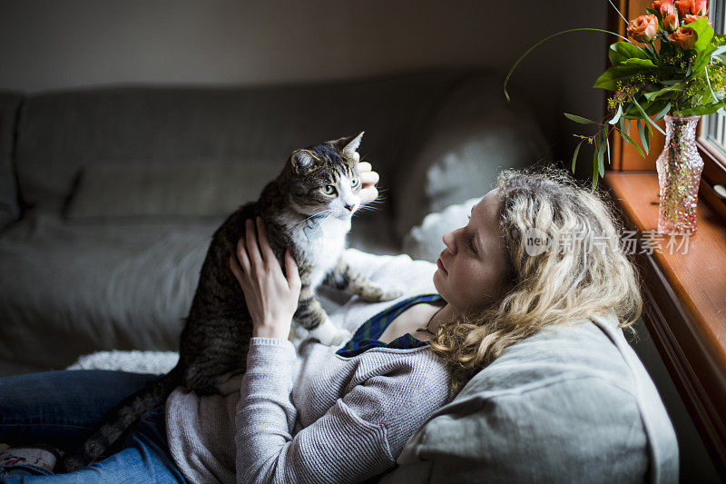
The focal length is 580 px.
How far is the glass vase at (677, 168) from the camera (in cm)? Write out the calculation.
Edge pixels: (679, 117), (679, 234)
True size ≈ 25.8 cm
Apparent size = 234 − 117 = 117 px
Distance = focal length × true size / apparent size = 580 × 25.8 / 117 = 127.9 cm
